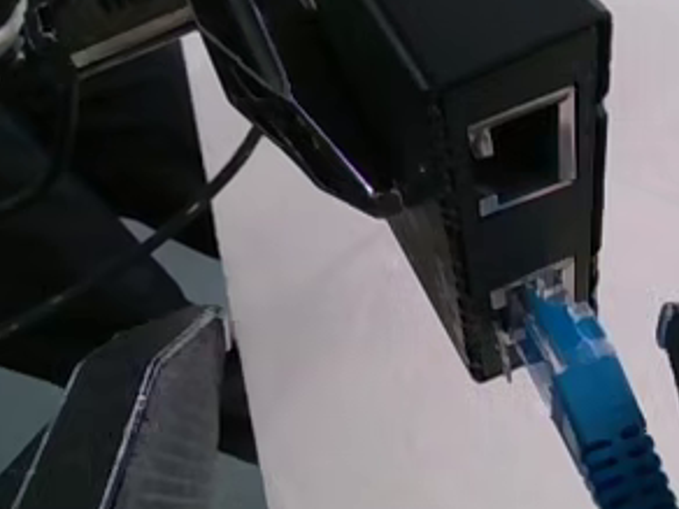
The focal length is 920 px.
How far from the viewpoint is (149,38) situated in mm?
170

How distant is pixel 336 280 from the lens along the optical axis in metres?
0.330

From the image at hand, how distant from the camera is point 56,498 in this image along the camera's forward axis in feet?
0.219

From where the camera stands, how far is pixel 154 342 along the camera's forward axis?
86 mm

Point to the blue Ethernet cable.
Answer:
(608,435)

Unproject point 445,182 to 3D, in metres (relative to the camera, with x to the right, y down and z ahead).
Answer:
(0.012, -0.008, 0.100)

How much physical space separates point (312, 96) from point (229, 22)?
1.8 cm

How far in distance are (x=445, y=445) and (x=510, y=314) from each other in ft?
0.524

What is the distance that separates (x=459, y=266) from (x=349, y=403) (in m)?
0.195

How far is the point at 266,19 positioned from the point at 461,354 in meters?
0.052

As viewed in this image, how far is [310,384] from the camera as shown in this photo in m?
0.315

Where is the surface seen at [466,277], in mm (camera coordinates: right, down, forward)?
(16, 3, 113)

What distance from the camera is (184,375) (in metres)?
0.085

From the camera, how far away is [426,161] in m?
0.100

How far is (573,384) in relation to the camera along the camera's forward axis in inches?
4.10
